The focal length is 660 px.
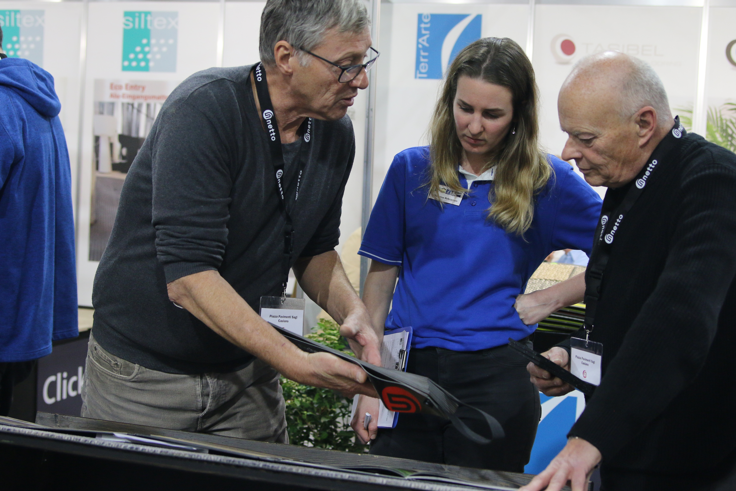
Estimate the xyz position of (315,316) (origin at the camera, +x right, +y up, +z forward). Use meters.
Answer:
(-0.37, -0.50, 4.70)

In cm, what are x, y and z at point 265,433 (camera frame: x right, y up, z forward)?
(-25, -46, 164)

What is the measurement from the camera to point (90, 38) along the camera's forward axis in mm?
5060

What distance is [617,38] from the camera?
4365mm

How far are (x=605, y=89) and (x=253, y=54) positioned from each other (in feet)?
13.2

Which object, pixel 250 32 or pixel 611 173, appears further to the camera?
pixel 250 32

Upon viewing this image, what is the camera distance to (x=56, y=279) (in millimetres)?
2250

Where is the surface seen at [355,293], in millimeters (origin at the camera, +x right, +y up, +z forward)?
(-31, -122, 1697)

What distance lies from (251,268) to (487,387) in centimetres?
65

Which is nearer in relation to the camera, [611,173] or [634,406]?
[634,406]

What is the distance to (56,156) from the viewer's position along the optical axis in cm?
219

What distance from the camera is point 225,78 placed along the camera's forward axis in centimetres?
139

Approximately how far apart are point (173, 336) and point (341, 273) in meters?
0.48

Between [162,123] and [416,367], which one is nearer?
[162,123]

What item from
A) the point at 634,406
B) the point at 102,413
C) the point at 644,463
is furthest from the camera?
the point at 102,413

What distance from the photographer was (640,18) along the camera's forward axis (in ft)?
14.1

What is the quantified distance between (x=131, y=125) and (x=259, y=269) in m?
3.96

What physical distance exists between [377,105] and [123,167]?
198 cm

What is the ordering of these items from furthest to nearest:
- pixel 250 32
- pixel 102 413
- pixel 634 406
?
pixel 250 32 > pixel 102 413 > pixel 634 406

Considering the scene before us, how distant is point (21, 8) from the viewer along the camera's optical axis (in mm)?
5114

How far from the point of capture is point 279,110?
4.76 ft

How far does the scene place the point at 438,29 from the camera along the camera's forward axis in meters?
4.57

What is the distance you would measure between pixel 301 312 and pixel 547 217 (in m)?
0.69
